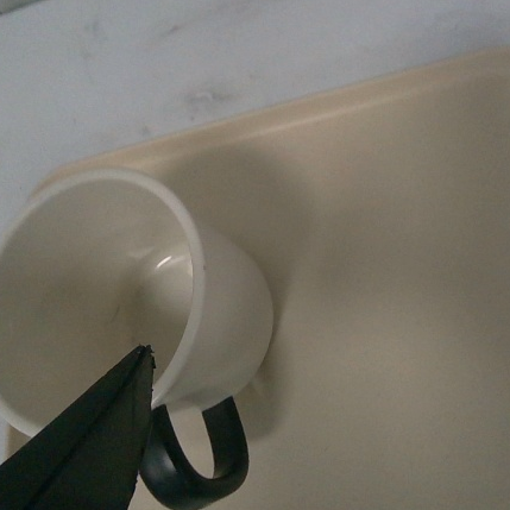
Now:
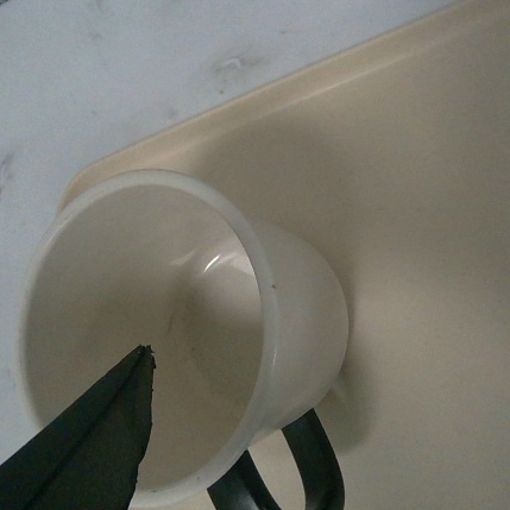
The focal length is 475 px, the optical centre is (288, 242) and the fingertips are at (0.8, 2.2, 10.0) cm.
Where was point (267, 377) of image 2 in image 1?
[185, 350]
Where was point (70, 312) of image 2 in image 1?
[27, 283]
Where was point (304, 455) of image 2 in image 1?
[218, 435]
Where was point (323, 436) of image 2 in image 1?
[237, 421]
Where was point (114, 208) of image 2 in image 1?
[81, 197]
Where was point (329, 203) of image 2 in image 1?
[272, 223]
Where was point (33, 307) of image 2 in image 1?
out of view
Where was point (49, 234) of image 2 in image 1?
[19, 215]
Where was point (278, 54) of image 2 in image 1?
[245, 93]
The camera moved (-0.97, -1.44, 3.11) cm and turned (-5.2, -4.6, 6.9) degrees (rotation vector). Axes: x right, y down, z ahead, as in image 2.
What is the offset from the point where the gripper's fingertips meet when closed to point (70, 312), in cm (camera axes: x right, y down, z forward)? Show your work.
In image 1: (27, 283)
Lens distortion: small
With the camera's turn undone = (27, 283) rotated by (5.2, 4.6, -6.9) degrees = (80, 267)
Disparity in y = 267 - 312 = -45 px
Pixels from centre = 267 - 242 = 25 px
Depth = (focal length * move down - pixels from centre * move ahead) / disparity = (475 * (-1.44) - 25 * 3.11) / (-45) = (-684 - 77.75) / (-45) = -761.75 / (-45) = 16.9 cm
Right of the camera = (x - centre x) * depth / focal length = (70 - 288) * 16.9 / 475 = -7.8 cm
Down from the camera = (y - centre y) * depth / focal length = (312 - 242) * 16.9 / 475 = 2.5 cm
Offset = (right, down, depth) - fingertips = (-7.8, 2.5, 16.9) - (0.8, 2.2, 10.0) = (-8.6, 0.3, 6.9) cm
Between the fingers? no
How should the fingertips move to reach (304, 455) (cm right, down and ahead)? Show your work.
In image 1: (218, 435)
Lens distortion: small
With the camera's turn undone = (218, 435) rotated by (5.2, 4.6, -6.9) degrees = (278, 390)
Disparity in y = 390 - 455 = -65 px
Pixels from centre = 390 - 242 = 148 px
Depth = (focal length * move down - pixels from centre * move ahead) / disparity = (475 * (-1.44) - 148 * 3.11) / (-65) = (-684 - 460.28) / (-65) = -1144.28 / (-65) = 17.6 cm
Right of the camera = (x - centre x) * depth / focal length = (304 - 288) * 17.6 / 475 = 0.6 cm
Down from the camera = (y - centre y) * depth / focal length = (455 - 242) * 17.6 / 475 = 7.9 cm
Offset = (right, down, depth) - fingertips = (0.6, 7.9, 17.6) - (0.8, 2.2, 10.0) = (-0.2, 5.7, 7.6) cm
Between the fingers? no
